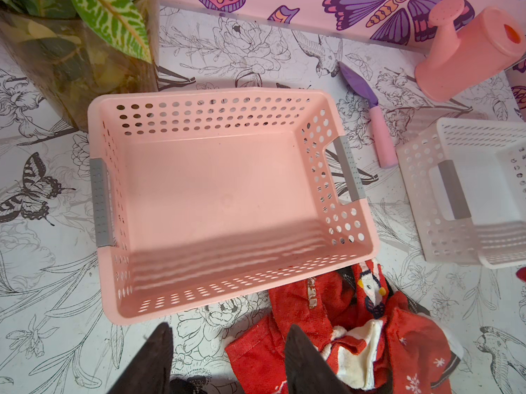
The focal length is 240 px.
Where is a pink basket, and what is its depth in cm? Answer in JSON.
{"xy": [221, 217], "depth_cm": 32.0}
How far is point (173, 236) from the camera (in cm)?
30.0
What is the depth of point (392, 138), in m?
0.440
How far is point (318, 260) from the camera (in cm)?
30.0
